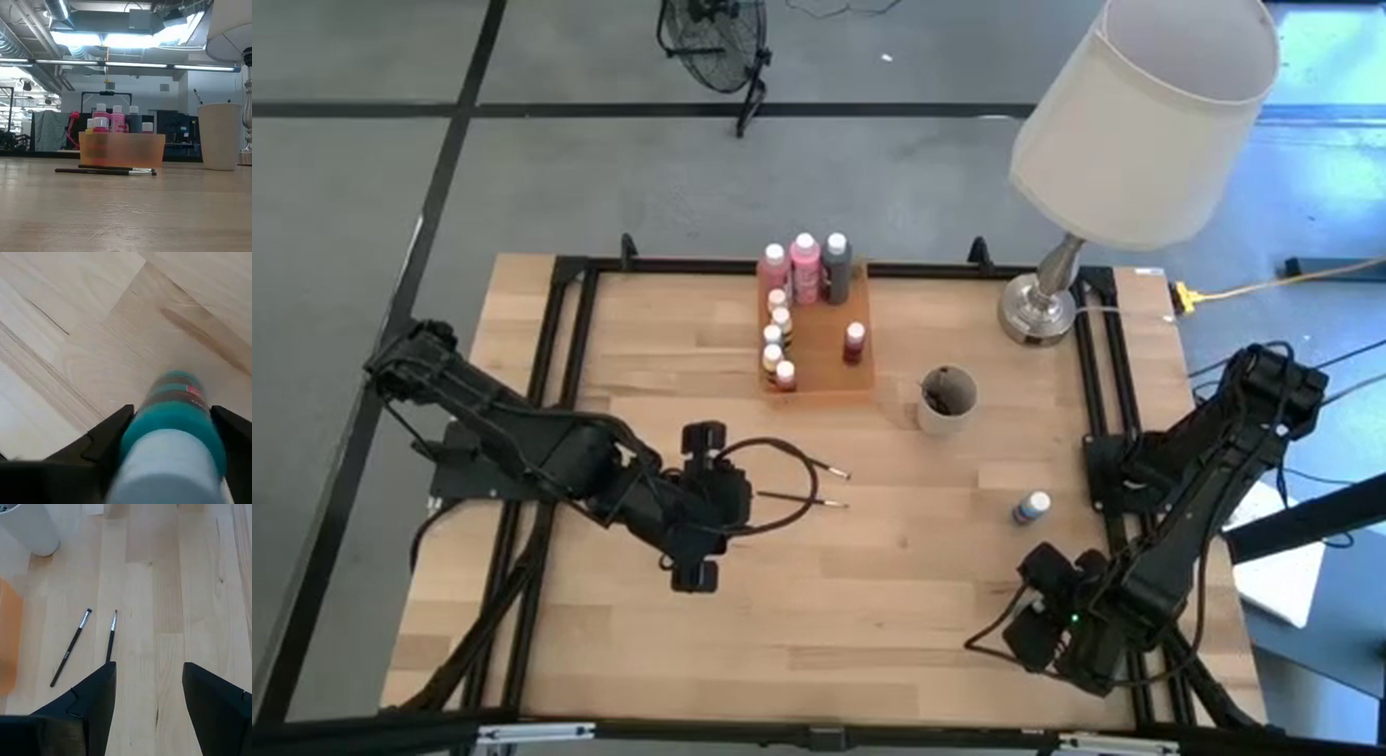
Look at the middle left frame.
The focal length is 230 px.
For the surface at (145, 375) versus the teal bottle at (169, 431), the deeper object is the surface at (145, 375).
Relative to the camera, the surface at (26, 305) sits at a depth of sixteen centimetres.
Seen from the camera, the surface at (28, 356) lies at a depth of seventeen centimetres.
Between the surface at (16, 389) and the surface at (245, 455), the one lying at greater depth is the surface at (16, 389).
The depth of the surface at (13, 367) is eighteen centimetres.
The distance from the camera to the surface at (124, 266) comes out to thirteen centimetres.
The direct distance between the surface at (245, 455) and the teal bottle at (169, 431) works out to three centimetres.
